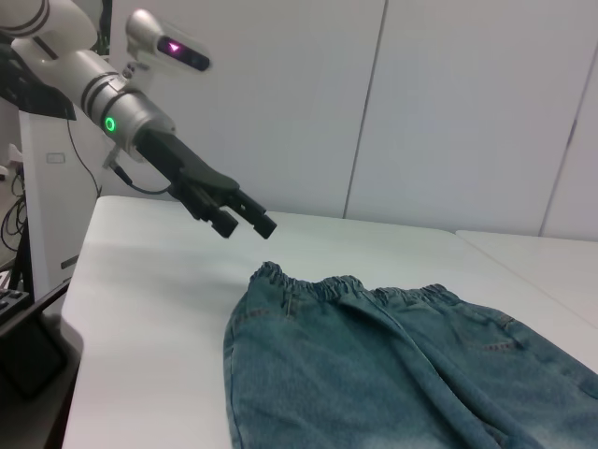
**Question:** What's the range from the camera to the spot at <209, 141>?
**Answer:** Approx. 89.4cm.

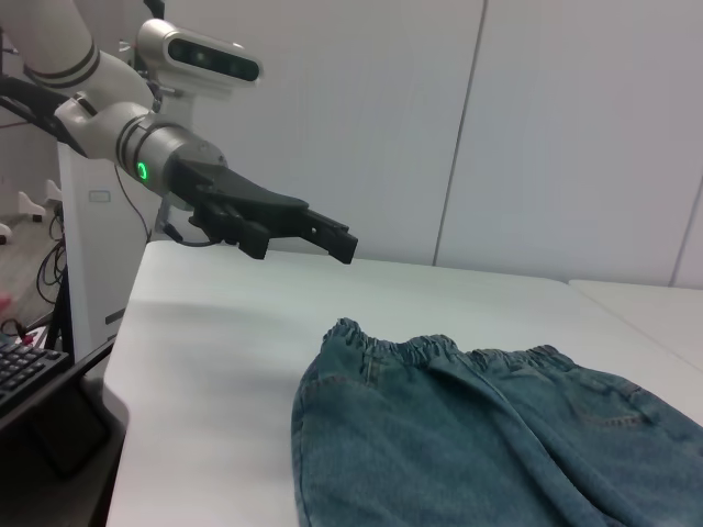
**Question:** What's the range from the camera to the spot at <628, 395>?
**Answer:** Approx. 56.8cm.

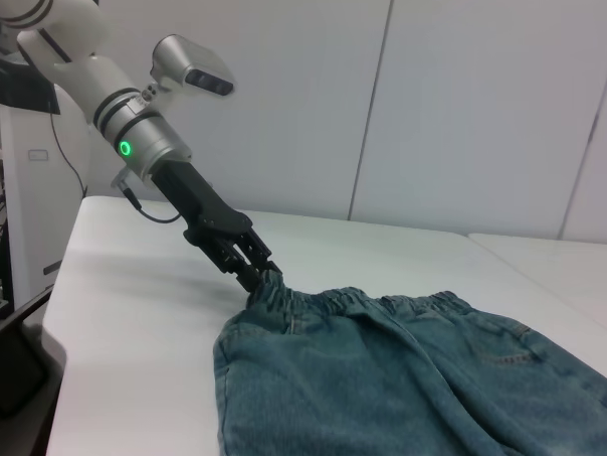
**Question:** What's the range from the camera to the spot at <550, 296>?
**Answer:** Approx. 76.4cm.

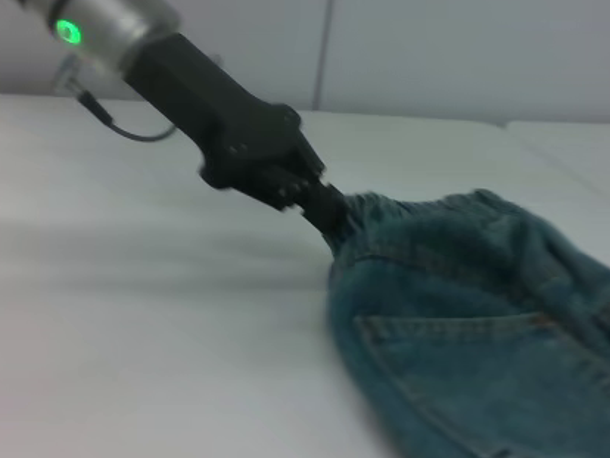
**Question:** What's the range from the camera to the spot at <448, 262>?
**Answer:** Approx. 52.0cm.

